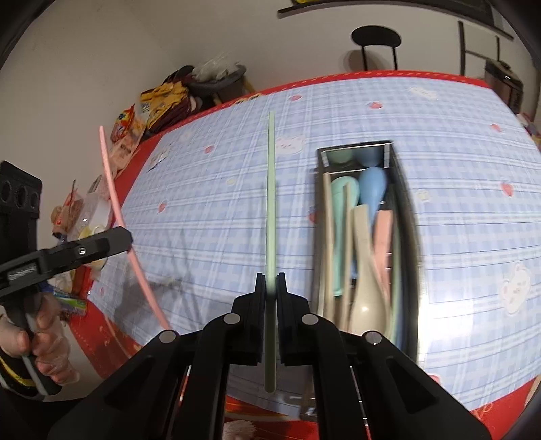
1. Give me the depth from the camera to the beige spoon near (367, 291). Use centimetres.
16.5 centimetres
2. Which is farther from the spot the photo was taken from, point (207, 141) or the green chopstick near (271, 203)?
Point (207, 141)
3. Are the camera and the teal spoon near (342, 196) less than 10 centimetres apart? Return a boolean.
False
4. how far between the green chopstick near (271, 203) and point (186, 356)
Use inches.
4.3 inches
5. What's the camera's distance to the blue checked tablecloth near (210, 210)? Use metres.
0.328 metres
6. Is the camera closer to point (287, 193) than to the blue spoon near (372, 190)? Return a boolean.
False
